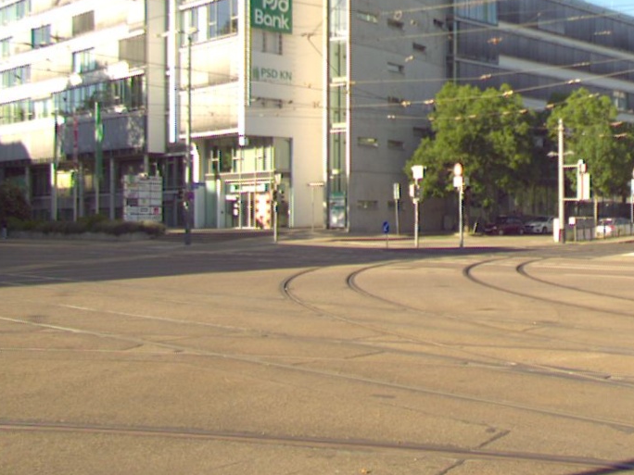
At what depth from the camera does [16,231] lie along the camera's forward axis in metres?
75.6

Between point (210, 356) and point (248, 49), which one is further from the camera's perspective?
point (248, 49)

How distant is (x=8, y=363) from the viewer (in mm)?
10949

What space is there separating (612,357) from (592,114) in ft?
214

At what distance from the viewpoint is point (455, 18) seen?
72.6 meters

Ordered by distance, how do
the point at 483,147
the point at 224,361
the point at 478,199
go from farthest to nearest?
the point at 478,199
the point at 483,147
the point at 224,361

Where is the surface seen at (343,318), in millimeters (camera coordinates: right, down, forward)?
(443, 1232, 14662)

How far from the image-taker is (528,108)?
65055 millimetres

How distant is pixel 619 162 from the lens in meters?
58.0

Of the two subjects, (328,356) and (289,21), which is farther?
(289,21)

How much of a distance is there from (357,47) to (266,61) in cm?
640

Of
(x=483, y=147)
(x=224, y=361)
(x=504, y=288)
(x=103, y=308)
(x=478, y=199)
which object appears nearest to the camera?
(x=224, y=361)

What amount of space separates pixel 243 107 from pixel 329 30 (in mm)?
8231

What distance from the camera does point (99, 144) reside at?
6728 cm

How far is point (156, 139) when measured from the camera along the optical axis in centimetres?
7650

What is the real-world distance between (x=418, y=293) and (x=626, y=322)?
6.43 meters

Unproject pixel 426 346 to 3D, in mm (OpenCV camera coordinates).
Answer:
(1359, 1299, 11298)

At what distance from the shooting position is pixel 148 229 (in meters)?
62.0

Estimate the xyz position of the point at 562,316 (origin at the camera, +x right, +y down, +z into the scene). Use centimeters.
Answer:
(382, 120, 1408)

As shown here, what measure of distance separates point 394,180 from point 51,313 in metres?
51.5

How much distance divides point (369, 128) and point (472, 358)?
55.6m

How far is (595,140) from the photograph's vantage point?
57.9m

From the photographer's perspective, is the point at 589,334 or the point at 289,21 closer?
the point at 589,334
